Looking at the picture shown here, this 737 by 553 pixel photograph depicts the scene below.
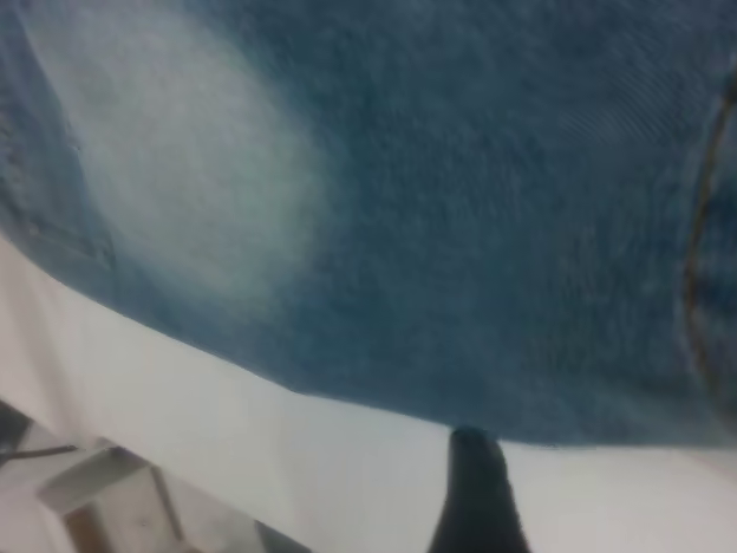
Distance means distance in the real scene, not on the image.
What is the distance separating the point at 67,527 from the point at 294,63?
324.3cm

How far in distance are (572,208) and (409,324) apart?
5.8 centimetres

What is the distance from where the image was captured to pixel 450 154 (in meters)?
0.157

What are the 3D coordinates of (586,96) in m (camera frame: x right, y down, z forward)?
(0.040, -0.033, 0.135)

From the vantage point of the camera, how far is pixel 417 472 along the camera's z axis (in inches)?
8.67

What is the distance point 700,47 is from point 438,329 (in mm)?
87

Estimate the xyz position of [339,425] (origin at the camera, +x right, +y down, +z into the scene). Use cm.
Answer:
(-1.0, 5.1, 24.3)

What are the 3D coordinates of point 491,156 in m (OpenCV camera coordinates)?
(0.026, -0.025, 0.152)

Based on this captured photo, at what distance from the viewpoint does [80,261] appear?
0.325 m

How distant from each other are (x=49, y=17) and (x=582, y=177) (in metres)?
0.178

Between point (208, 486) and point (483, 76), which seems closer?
point (483, 76)

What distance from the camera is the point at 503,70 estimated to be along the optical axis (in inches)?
5.61

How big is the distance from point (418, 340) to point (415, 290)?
15 mm

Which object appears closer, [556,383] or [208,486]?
[556,383]

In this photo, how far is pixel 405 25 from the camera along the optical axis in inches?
5.93

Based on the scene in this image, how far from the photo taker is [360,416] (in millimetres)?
232

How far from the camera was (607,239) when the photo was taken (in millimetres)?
142

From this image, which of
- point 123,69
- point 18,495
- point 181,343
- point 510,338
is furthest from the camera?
point 18,495

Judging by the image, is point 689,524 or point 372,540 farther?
point 372,540

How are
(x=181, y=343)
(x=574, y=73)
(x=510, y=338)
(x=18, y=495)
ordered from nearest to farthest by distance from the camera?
(x=574, y=73)
(x=510, y=338)
(x=181, y=343)
(x=18, y=495)

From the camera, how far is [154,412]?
0.360 metres

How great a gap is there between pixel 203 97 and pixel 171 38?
1.7 centimetres

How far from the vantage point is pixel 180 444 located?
0.349 meters
